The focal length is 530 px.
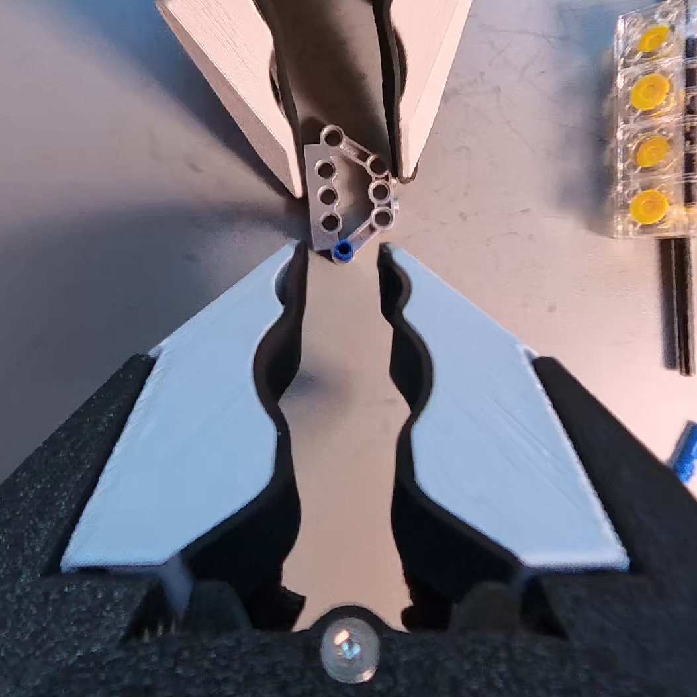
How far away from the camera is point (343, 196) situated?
0.166 metres

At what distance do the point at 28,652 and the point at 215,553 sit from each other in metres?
0.020

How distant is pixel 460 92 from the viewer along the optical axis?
0.540 feet

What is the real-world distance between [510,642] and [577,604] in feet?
0.040

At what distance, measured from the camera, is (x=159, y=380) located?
0.091 meters

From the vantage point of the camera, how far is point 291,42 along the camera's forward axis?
0.161 meters

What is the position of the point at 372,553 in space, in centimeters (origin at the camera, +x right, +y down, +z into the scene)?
(0.8, 6.6, 18.1)

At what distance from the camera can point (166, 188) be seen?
166mm

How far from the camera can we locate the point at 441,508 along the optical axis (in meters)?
0.071

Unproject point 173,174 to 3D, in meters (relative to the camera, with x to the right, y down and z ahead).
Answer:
(-0.056, -0.056, 0.165)

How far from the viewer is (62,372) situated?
172mm

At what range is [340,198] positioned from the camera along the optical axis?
166 millimetres

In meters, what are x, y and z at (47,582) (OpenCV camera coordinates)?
(-0.035, 0.026, 0.064)

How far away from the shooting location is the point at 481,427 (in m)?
0.083
